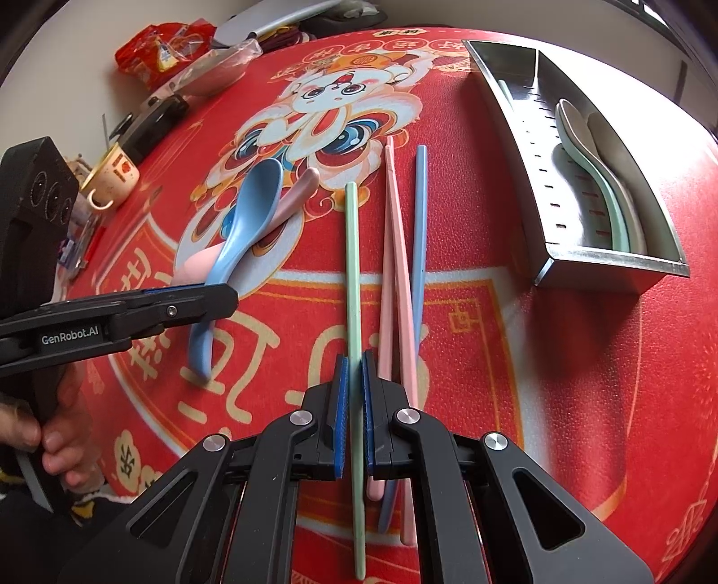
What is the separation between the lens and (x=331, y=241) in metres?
0.160

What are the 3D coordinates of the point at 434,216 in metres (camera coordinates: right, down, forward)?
(0.046, -0.047, 0.148)

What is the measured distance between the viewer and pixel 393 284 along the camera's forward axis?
13.4 cm

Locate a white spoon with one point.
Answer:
(597, 170)

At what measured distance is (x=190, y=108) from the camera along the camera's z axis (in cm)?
42.2

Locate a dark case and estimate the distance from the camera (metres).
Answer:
[152, 123], 0.359 metres

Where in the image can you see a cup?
(112, 179)

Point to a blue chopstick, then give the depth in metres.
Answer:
(419, 234), 0.138 metres

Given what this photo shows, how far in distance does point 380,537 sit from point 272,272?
0.156m

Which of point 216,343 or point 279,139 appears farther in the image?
point 279,139

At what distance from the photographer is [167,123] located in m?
0.383

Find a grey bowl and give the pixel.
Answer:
[251,27]

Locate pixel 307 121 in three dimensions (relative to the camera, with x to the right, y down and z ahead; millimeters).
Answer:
(-45, -172, 228)

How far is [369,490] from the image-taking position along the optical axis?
0.098 meters

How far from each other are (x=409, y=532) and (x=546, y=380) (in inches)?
3.54

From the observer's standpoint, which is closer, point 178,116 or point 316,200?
point 316,200

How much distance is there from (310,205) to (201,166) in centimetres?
19.1

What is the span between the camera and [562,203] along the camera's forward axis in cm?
12.7

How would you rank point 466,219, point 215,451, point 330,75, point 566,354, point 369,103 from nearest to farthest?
point 215,451 < point 566,354 < point 466,219 < point 369,103 < point 330,75

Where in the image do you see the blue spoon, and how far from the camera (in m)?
(244,224), 0.161 m

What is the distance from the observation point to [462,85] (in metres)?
0.198

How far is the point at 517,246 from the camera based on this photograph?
12.7cm

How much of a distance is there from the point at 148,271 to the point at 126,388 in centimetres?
11.2
